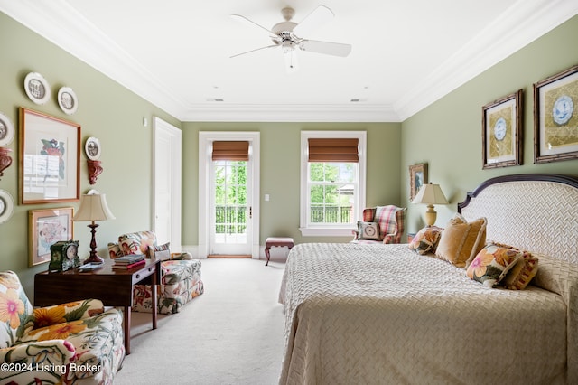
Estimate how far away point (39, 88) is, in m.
2.458
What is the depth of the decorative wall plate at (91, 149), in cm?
314.3
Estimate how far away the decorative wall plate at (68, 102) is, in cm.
280.3
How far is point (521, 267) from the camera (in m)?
2.064
